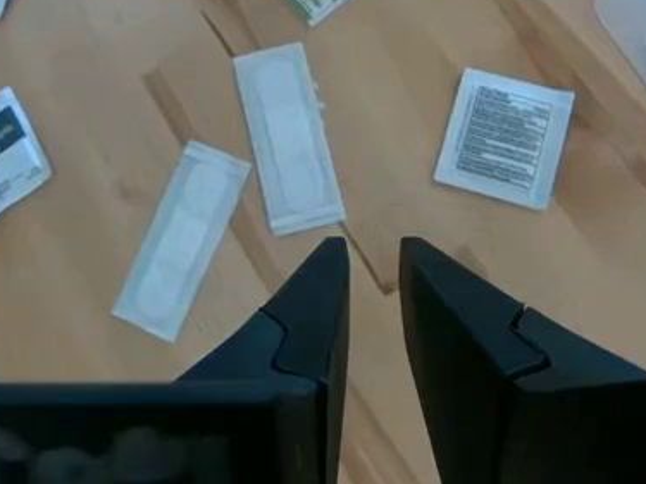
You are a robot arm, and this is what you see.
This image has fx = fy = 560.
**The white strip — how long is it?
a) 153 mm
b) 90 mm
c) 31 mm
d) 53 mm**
b)

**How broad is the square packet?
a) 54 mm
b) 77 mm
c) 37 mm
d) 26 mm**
a)

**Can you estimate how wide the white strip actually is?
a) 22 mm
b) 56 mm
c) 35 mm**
c)

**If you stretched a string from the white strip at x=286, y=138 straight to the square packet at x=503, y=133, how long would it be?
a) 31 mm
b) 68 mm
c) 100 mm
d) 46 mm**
c)

